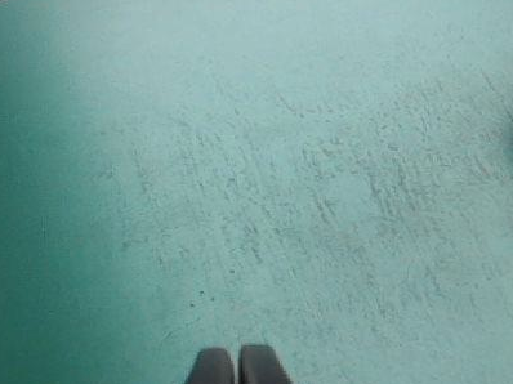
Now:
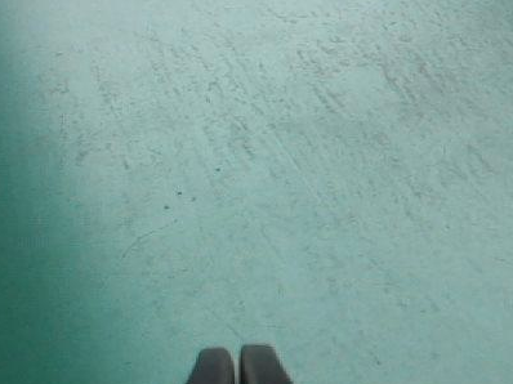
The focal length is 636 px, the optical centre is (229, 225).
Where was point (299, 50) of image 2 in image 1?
[304, 150]
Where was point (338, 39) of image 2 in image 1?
[337, 140]
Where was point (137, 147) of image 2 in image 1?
[169, 242]
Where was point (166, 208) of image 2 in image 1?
[192, 305]
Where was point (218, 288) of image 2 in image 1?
out of view
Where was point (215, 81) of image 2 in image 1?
[233, 177]
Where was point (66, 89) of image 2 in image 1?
[111, 174]
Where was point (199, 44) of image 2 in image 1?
[221, 133]
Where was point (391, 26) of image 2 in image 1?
[382, 130]
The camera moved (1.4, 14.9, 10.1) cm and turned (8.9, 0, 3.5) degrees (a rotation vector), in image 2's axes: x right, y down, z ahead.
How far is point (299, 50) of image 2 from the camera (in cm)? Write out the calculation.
Match in image 1: (304, 150)
Lens distortion: small
Without the rotation = (304, 150) rotated by (-8.9, 0, -3.5) degrees = (302, 245)
Shift in y = 245 - 50 = 195 px
Pixels from centre = 245 - 225 = 20 px
Depth = (focal length * move down - pixels from centre * move ahead) / shift = (636 * 14.9 - 20 * 10.1) / 195 = (9476.4 - 202) / 195 = 9274.4 / 195 = 47.6 cm
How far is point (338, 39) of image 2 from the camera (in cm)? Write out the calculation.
Match in image 1: (337, 140)
Lens distortion: small
Without the rotation = (337, 140) rotated by (-8.9, 0, -3.5) degrees = (334, 233)
Shift in y = 233 - 39 = 194 px
Pixels from centre = 233 - 225 = 8 px
Depth = (focal length * move down - pixels from centre * move ahead) / shift = (636 * 14.9 - 8 * 10.1) / 194 = (9476.4 - 80.8) / 194 = 9395.6 / 194 = 48.4 cm
